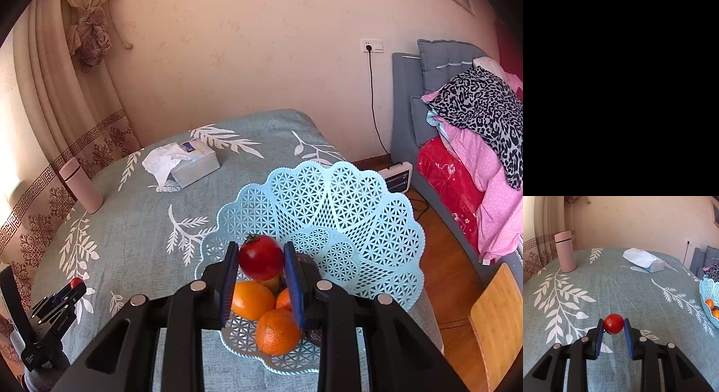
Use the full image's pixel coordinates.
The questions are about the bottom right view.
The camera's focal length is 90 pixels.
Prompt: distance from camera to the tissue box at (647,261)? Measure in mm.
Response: 304

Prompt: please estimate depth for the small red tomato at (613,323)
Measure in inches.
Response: 4.5

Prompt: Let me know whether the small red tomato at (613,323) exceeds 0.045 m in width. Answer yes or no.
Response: No.

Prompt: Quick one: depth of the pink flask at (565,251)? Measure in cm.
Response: 28.4

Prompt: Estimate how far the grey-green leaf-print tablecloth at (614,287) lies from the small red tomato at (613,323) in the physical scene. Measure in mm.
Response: 156

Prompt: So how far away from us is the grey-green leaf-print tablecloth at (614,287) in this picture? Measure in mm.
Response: 258

